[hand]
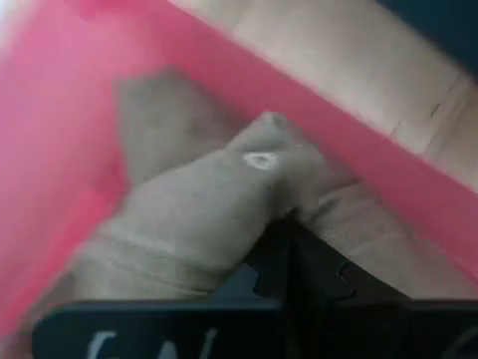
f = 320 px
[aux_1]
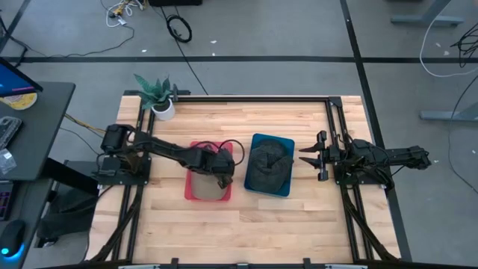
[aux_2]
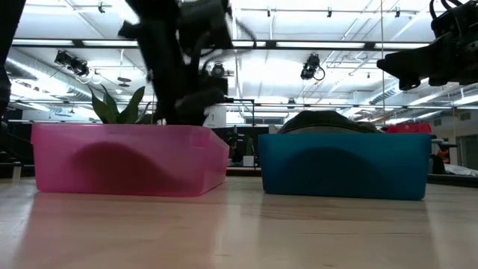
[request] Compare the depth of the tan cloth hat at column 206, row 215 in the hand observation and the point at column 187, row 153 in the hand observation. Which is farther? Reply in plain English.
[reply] I think the point at column 187, row 153 in the hand observation.
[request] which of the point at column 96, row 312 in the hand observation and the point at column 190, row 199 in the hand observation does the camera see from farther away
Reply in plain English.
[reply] The point at column 190, row 199 in the hand observation, I'd say.
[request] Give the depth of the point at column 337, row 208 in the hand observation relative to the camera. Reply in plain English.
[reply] 12 cm or so.
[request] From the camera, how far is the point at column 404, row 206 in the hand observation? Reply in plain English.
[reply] Roughly 14 cm.
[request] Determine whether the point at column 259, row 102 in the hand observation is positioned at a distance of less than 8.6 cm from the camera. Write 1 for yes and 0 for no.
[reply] 0
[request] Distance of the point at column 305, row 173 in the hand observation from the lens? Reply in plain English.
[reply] Maybe 11 cm.
